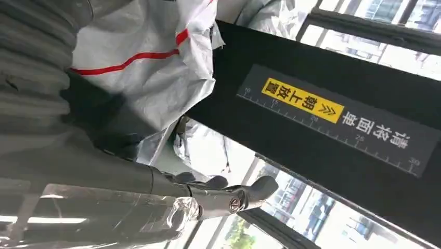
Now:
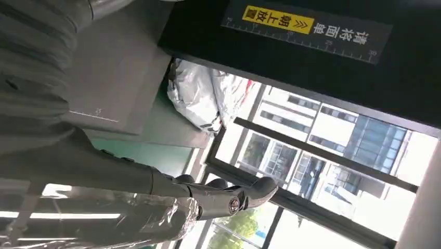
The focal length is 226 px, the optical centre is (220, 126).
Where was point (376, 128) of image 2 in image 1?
hidden
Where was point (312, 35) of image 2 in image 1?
[340, 126]
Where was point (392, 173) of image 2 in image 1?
hidden
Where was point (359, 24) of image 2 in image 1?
[399, 124]
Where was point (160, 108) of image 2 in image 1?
[164, 160]
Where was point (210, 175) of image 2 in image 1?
hidden
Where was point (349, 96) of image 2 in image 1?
[380, 210]
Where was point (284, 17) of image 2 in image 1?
[309, 99]
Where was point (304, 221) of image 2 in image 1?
out of view
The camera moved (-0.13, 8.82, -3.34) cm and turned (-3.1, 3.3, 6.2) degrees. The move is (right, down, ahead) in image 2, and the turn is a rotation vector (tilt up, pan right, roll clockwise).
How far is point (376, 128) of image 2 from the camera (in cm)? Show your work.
Match in image 1: hidden, so can't triangulate
Depth ≈ 235.5 cm
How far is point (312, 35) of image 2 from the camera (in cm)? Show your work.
Match in image 1: (340, 126)
Lens distortion: small
Corrected for the turn = (340, 126) rotated by (3.1, -3.3, -6.2) degrees = (323, 102)
Disparity in y = 102 - 35 = 67 px
Pixels from centre = 102 - 126 = -24 px
Depth = (focal length * move down - pixels from centre * move ahead) / disparity = (226 * 8.82 - (-24) * (-3.34)) / 67 = (1993.32 - 80.16) / 67 = 1913.16 / 67 = 28.6 cm
